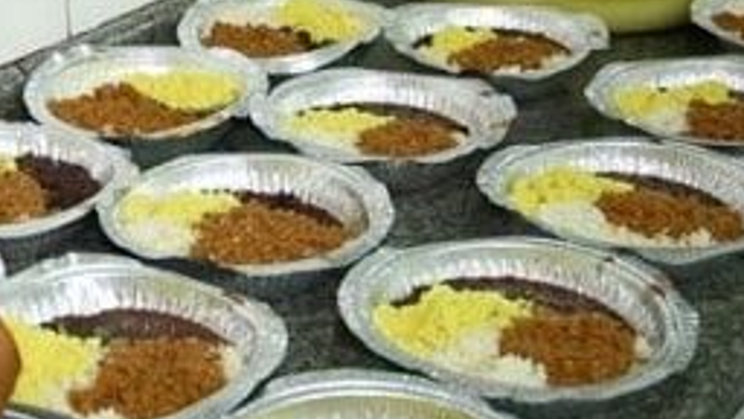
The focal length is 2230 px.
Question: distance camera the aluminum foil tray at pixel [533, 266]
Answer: 145 centimeters

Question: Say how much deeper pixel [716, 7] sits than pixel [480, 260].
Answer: 38 centimeters

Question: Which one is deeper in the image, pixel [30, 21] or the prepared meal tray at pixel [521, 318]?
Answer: pixel [30, 21]

